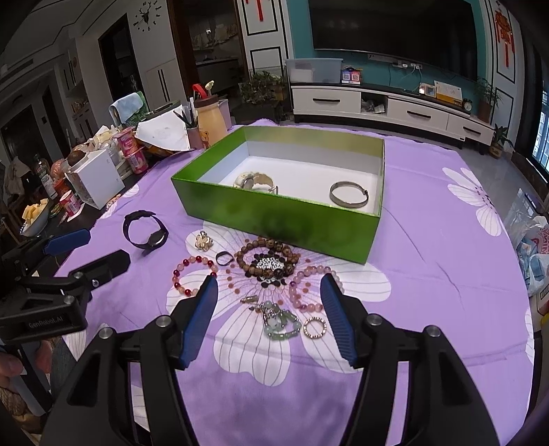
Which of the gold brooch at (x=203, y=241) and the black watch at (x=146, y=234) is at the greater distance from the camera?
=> the black watch
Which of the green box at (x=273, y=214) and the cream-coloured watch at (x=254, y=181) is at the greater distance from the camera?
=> the cream-coloured watch
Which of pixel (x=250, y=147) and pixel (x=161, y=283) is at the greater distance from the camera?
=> pixel (x=250, y=147)
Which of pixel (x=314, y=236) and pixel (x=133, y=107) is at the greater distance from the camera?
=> pixel (x=133, y=107)
